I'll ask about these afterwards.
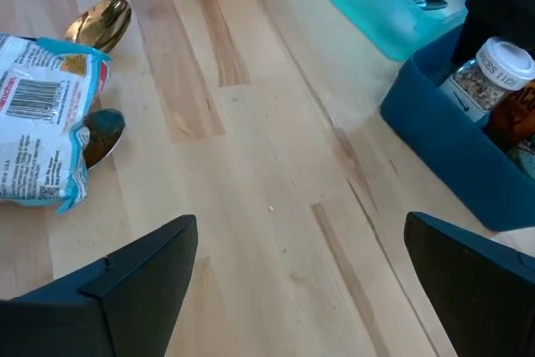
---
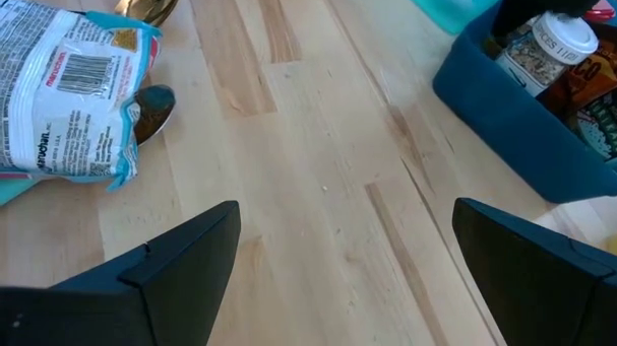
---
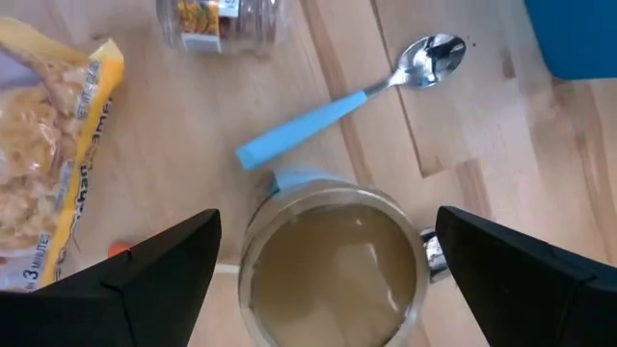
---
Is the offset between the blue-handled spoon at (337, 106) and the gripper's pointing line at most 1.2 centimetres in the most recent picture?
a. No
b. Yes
a
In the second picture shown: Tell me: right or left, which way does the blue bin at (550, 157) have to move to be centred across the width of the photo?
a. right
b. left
b
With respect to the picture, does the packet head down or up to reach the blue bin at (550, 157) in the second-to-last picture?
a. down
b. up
a
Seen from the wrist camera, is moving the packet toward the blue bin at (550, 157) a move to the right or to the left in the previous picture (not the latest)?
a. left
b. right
b
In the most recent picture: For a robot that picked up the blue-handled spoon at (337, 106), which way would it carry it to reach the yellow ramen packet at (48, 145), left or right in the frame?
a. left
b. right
a
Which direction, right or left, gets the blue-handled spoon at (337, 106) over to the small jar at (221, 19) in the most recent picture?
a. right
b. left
b
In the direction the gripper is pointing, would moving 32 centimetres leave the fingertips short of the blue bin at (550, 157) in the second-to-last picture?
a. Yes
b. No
b
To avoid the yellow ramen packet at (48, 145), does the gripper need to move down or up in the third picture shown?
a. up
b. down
b
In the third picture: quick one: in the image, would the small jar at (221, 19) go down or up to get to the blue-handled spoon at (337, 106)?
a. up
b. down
b
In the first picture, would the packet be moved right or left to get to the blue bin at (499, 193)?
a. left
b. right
b
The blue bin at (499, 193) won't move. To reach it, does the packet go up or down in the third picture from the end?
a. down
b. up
a
